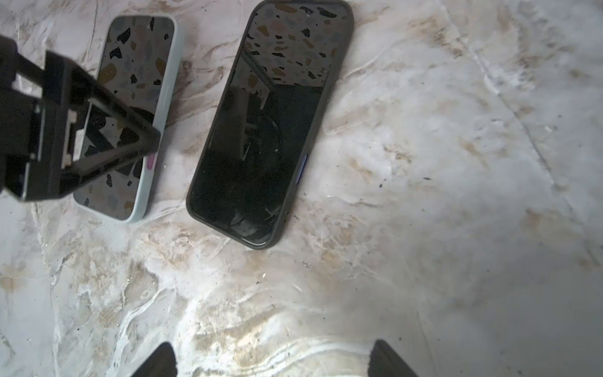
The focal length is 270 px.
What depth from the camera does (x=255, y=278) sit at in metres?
0.163

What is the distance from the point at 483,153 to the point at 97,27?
1.176 ft

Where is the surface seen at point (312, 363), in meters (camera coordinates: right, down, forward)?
(0.005, 0.089, 0.144)

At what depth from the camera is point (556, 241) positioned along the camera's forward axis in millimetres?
127

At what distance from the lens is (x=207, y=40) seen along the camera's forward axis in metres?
0.214

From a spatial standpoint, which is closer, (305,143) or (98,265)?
(305,143)

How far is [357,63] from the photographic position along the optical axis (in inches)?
6.74

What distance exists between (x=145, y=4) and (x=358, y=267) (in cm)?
29.0

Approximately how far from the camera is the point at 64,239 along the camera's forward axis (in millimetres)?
225

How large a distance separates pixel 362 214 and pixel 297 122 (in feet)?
0.205

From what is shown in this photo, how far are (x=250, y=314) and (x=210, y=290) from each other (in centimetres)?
3.2

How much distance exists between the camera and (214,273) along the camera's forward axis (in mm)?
172

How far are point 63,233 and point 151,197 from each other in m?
0.110

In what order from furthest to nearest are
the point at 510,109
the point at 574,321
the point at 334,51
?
the point at 334,51 → the point at 510,109 → the point at 574,321

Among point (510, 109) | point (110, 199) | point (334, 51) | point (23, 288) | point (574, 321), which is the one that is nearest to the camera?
point (574, 321)

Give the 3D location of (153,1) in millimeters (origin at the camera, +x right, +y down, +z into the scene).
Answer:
(-140, -164, 247)

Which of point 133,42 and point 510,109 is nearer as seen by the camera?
point 510,109

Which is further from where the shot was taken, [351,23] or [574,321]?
[351,23]

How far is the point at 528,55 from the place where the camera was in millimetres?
145

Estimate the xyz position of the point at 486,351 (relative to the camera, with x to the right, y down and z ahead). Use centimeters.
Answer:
(8.0, 6.7, 12.5)

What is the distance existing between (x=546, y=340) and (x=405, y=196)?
3.05 inches

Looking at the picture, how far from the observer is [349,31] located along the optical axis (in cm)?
16.7

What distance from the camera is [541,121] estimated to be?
13.8cm
